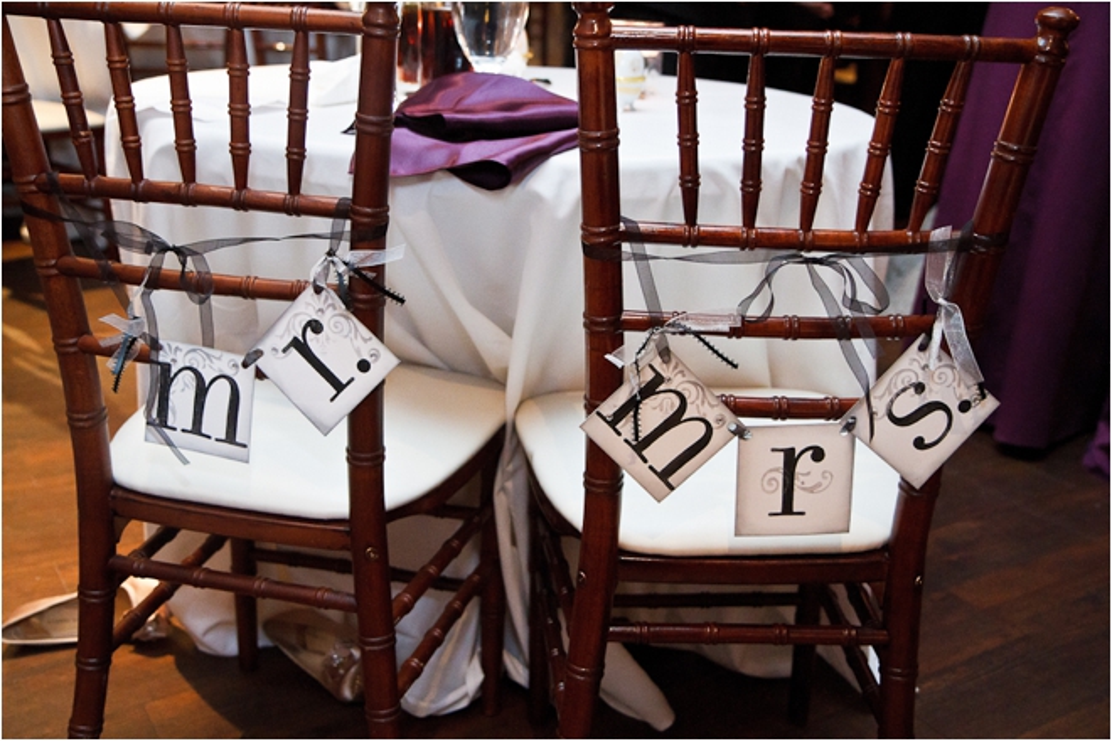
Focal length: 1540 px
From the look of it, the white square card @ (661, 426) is 1.6 m from the camera.
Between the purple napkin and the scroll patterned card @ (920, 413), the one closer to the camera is the scroll patterned card.
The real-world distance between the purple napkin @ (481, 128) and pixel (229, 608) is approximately 0.9 m.
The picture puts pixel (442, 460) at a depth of 1.9 m.
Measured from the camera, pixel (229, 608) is 2.4 m away.
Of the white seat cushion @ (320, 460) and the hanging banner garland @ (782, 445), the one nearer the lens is the hanging banner garland.
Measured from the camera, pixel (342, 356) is 1.7 m away.
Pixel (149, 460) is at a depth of 1.9 m.
